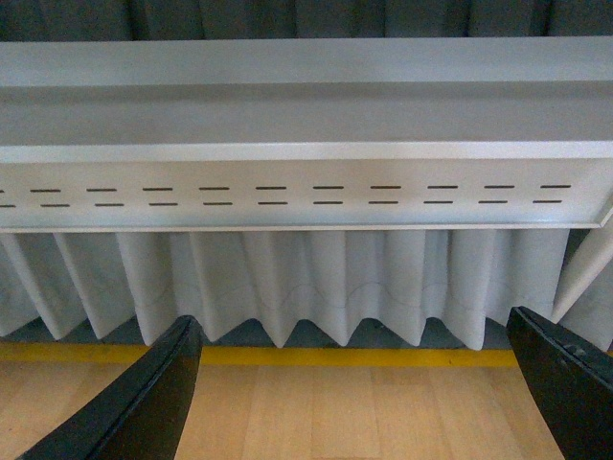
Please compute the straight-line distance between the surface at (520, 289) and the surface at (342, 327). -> 0.340 m.
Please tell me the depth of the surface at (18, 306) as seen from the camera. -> 0.758 m.
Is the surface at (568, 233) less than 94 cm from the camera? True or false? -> True.
